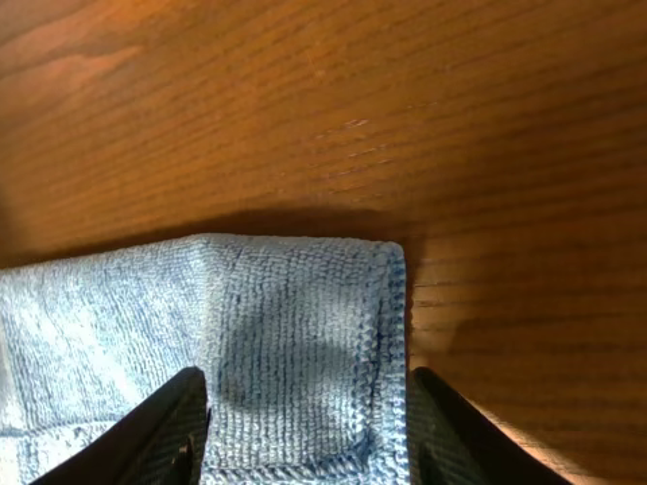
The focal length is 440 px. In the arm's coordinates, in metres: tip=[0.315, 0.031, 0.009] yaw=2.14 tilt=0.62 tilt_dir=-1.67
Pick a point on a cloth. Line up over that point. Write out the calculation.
Cloth: pixel (47, 342)
Going straight down, the gripper lands at: (321, 387)
Gap right in the picture ≈ -0.120 m
Gap up in the picture ≈ -0.009 m, ignoring height (the point only appears above the landing spot because of the viewpoint)
Picture right, in the arm's axes = (cos(yaw), sin(yaw)) = (cos(2.14), sin(2.14)) = (-0.539, 0.842)
Picture up, in the arm's axes = (-sin(yaw), cos(yaw)) = (-0.842, -0.539)
Move = gap right × picture right + gap up × picture up = -0.120 × (-0.539, 0.842) + (-0.009) × (-0.842, -0.539) = (0.072, -0.096) m
New position = tip + move = (0.315, 0.031) + (0.072, -0.096) = (0.387, -0.065) m
Distance to move = √(0.072² + (-0.096)²) = 0.120 m
Lined up to begin with (within 0.02 m)? 0.120 ≥ 0.02, so no
